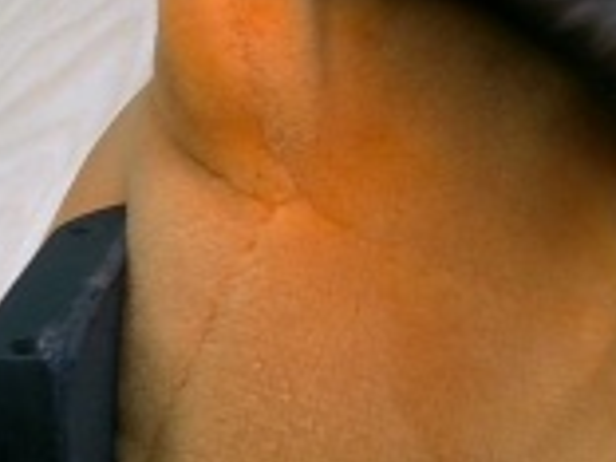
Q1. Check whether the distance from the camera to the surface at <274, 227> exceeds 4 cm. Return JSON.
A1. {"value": true}

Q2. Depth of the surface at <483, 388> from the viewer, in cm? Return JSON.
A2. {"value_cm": 8.0}

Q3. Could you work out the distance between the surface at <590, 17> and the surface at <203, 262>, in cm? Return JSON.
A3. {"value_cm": 4.7}

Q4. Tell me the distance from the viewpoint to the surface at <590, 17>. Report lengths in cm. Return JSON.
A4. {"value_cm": 8.8}

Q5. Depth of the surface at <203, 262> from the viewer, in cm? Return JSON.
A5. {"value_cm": 8.3}

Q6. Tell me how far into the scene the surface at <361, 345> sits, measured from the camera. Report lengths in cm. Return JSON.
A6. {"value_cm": 8.0}

